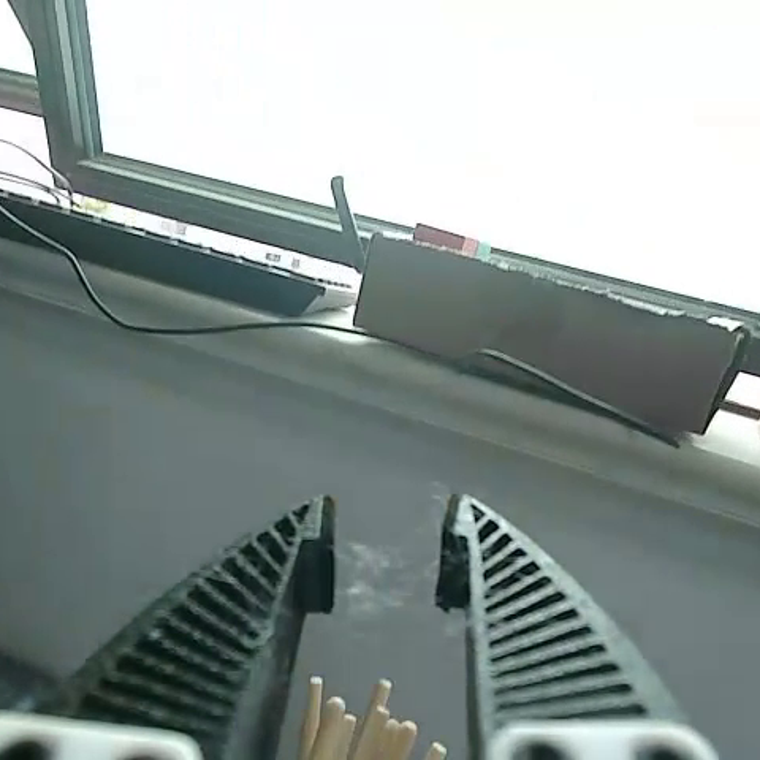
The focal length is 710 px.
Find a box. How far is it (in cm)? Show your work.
Location: (661, 364)
Endpoints: (361, 289), (727, 385)
Span in the image = √((727 - 361)² + (385 - 289)²) = 378 px
True span ≈ 18.2 cm
Distance = focal length × true span / span in the image = 710 × 18.2 / 378 = 34.2 cm
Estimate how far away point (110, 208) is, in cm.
85.0
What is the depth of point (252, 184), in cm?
81.6
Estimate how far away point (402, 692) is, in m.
0.419
